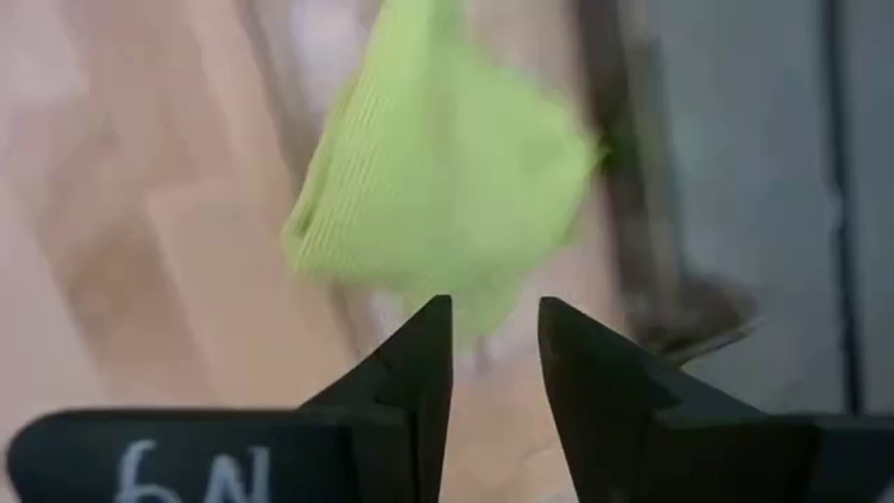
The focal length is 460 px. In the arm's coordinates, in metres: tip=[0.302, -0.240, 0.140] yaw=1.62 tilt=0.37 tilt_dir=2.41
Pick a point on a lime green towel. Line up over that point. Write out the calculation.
Lime green towel: at (504, 173)
Where the gripper would land: (394, 260)
Gap right in the image ~ 0.044 m
Gap up in the image ~ 0.045 m
Image right, in the arm's axes = (cos(yaw), sin(yaw)) = (cos(1.62), sin(1.62)) = (-0.049, 0.999)
Image up, in the arm's axes = (-sin(yaw), cos(yaw)) = (-0.999, -0.049)
Move = gap right * image right + gap up * image up = 0.044 * (-0.049, 0.999) + 0.045 * (-0.999, -0.049) = (-0.047, 0.042) m
Goal = tip + move = (0.302, -0.240) + (-0.047, 0.042) = (0.255, -0.198) m
Distance to move = sqrt((-0.047)**2 + 0.042**2) = 0.063 m
Already lined up (within 0.02 m)? 0.063 >= 0.02, so no
